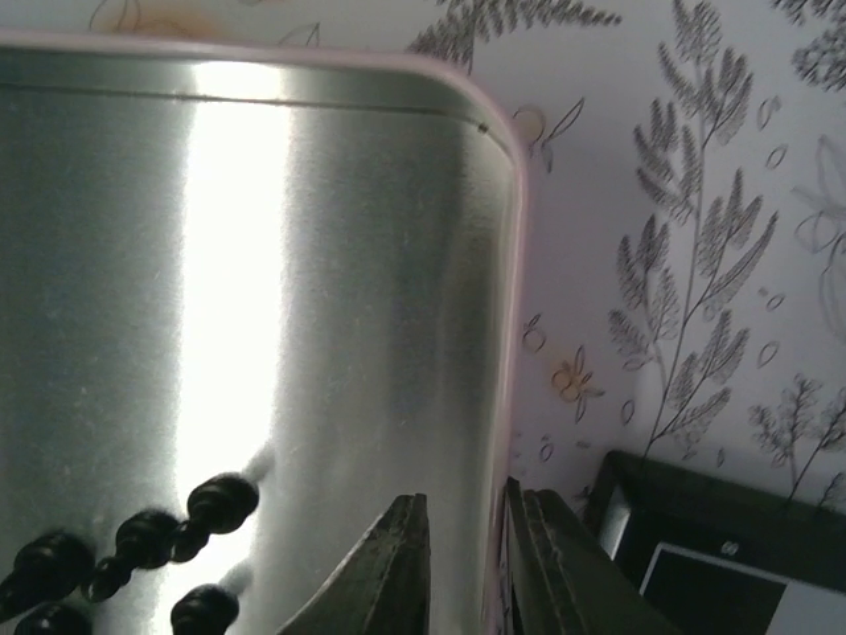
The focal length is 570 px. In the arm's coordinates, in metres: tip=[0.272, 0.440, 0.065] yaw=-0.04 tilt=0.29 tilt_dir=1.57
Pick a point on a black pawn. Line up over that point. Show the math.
Black pawn: at (221, 503)
Going straight down, the gripper lands at: (483, 426)
Error right in the picture ≈ -0.069 m
Error up in the picture ≈ -0.020 m
Picture right, in the arm's axes = (cos(yaw), sin(yaw)) = (cos(-0.04), sin(-0.04)) = (0.999, -0.040)
Picture up, in the arm's axes = (-sin(yaw), cos(yaw)) = (0.040, 0.999)
Move = error right × picture right + error up × picture up = -0.069 × (0.999, -0.040) + (-0.020) × (0.040, 0.999) = (-0.070, -0.017) m
New position = tip + move = (0.272, 0.440) + (-0.070, -0.017) = (0.202, 0.423) m
Length of the move = √((-0.070)² + (-0.017)²) = 0.072 m
Lined up before moving (within 0.02 m)? 0.072 ≥ 0.02, so no
